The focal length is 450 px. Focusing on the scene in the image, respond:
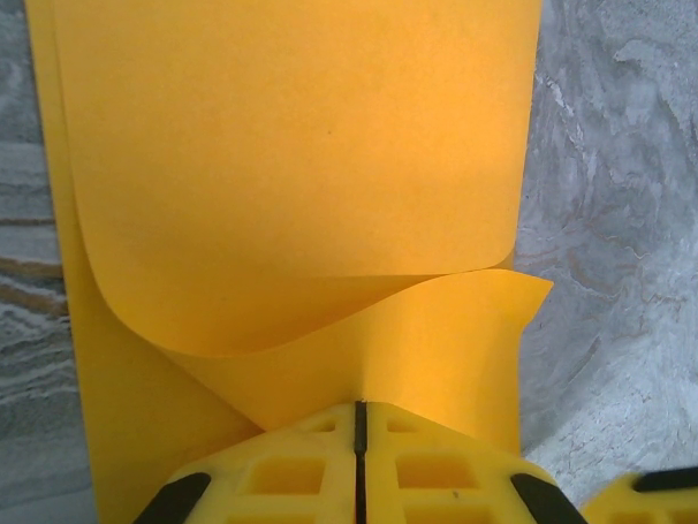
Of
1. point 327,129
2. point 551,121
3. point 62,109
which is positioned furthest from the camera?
point 551,121

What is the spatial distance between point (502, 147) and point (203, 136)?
7.4 cm

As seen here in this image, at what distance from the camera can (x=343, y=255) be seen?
0.284 feet

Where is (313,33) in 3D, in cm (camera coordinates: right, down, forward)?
(-0.6, -3.7, 7.2)

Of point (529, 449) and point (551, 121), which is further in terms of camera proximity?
point (529, 449)

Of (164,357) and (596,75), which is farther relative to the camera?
(596,75)

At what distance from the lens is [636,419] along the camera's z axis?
22.0 cm

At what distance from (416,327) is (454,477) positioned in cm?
3.7

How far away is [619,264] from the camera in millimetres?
168

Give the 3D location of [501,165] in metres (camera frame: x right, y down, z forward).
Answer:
(0.038, -0.024, 0.110)

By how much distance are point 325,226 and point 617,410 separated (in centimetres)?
18.6

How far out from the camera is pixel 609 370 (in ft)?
0.603

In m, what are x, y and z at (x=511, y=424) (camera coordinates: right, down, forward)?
(0.050, 0.050, 0.139)

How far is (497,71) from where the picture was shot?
102mm

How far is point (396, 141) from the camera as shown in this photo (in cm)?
8.9

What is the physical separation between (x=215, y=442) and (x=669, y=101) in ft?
0.634

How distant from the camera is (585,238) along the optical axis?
5.74 inches

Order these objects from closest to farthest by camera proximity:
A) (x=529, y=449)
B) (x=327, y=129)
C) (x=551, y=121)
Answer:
1. (x=327, y=129)
2. (x=551, y=121)
3. (x=529, y=449)

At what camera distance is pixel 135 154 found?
0.059m

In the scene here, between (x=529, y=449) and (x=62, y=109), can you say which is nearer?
(x=62, y=109)

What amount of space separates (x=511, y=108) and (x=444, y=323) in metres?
0.054

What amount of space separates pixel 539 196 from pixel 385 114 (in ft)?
0.197

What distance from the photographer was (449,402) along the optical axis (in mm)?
116
